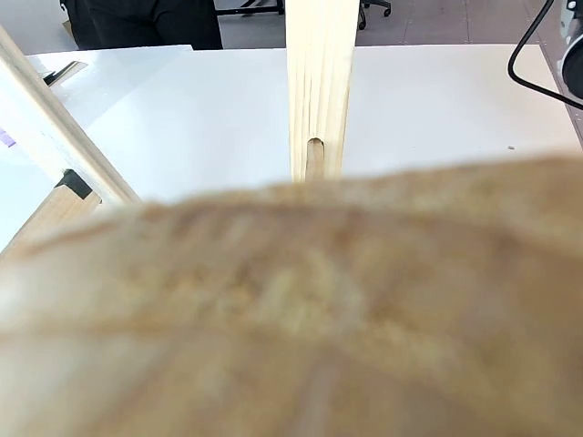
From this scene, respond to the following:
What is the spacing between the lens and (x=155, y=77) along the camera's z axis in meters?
0.54

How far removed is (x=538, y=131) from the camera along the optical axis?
1.113 ft

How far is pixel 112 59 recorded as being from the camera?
63.2 centimetres

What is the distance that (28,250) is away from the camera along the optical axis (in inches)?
4.78

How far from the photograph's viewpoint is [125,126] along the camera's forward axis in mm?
451

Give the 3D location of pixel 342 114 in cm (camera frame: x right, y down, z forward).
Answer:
(1.3, -4.0, 9.0)

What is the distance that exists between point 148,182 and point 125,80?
33.9 cm

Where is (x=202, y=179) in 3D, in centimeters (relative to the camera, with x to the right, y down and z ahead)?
(-12.8, -7.4, 35.8)

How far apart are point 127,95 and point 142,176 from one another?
9.93 inches

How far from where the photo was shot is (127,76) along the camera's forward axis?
1.834ft

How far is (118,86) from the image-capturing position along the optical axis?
54.0 centimetres

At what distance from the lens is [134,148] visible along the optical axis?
1.351 feet

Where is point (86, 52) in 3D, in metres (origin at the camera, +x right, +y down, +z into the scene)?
(-0.542, -0.466, 0.692)

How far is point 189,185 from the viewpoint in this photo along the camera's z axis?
13.94 inches
